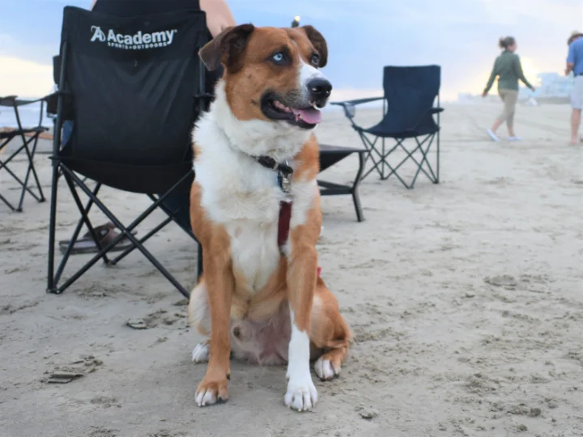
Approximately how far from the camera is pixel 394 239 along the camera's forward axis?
173 inches

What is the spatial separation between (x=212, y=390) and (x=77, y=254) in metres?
2.46

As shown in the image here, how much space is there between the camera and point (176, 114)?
3.07 meters

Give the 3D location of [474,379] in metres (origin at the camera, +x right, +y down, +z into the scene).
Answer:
(0.68, 0.60, 2.19)

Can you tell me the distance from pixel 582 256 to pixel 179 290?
8.35ft

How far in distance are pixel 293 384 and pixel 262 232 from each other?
1.81ft

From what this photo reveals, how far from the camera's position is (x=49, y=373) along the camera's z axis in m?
2.29

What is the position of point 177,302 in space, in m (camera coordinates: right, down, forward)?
(-0.61, 0.45, 3.15)

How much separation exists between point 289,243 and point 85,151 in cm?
159

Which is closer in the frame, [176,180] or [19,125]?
[176,180]

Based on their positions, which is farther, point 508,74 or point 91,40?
point 508,74

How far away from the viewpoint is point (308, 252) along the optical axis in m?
2.15

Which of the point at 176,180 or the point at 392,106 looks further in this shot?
the point at 392,106

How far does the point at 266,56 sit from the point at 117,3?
63.0 inches

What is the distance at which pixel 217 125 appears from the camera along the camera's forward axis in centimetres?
229

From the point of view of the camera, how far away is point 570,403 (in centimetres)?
200

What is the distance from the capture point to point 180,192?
3.20 meters

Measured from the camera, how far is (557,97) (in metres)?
39.0

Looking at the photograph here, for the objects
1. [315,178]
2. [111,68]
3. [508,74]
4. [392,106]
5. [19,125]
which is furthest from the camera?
[508,74]

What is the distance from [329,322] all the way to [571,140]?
30.3 feet

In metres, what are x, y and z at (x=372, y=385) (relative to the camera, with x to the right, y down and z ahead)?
(0.30, 0.62, 2.18)

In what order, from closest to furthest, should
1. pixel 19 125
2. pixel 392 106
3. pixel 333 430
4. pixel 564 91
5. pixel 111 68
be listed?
pixel 333 430, pixel 111 68, pixel 19 125, pixel 392 106, pixel 564 91

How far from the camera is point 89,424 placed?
1903 millimetres
